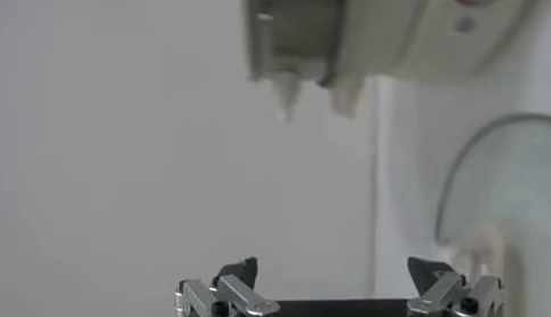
- the spot at 10,200 depth (from camera): 68.9 cm
- the spot at 95,303 compared to the spot at 409,137, nearer: The spot at 409,137
- the spot at 44,52 camera distance: 67.0 cm
- foreground pick, the spot at 256,73 vs the spot at 297,17: The spot at 297,17
- measured depth of the spot at 545,187: 25.2 cm
